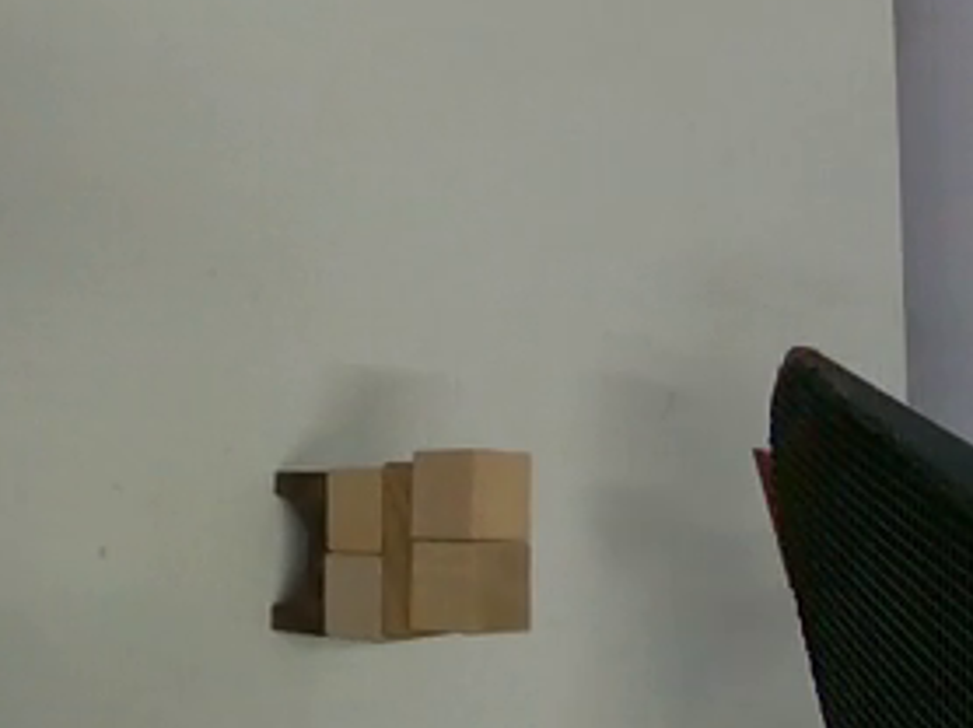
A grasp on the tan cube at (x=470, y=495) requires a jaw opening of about 40 millimetres.
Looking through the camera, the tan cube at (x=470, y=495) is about 457 millimetres away.
